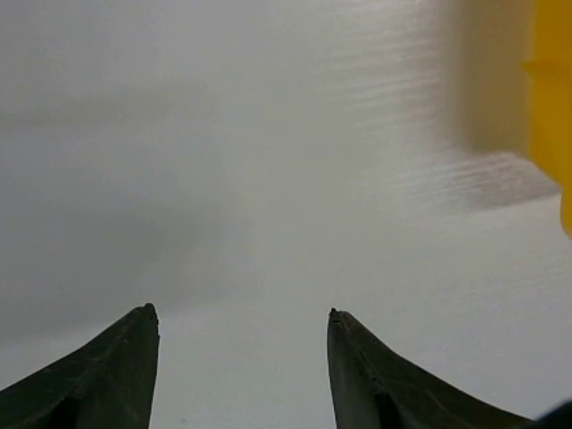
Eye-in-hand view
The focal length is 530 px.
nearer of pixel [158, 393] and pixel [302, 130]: Pixel [302, 130]
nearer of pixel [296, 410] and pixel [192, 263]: Pixel [192, 263]
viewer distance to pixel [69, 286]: 9.6 inches
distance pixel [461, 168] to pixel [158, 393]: 7.5 inches
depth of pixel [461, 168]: 9.5 inches
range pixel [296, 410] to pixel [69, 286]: 5.5 inches
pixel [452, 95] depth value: 8.9 inches
